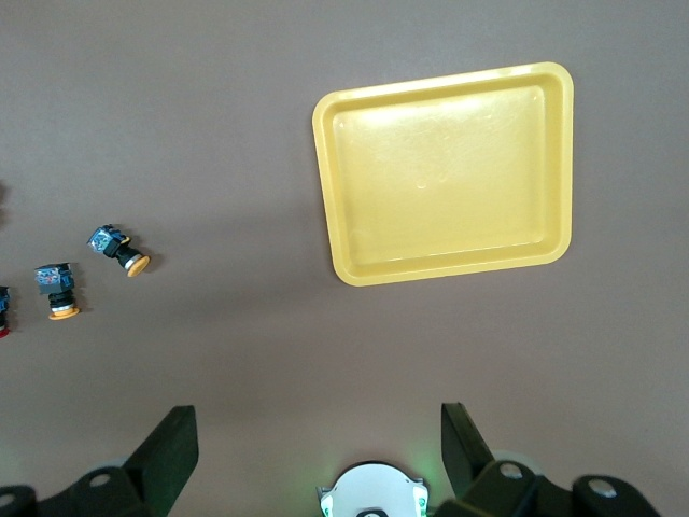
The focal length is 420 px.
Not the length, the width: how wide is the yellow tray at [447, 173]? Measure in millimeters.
335mm
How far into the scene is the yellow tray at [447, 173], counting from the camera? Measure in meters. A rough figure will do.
0.58m
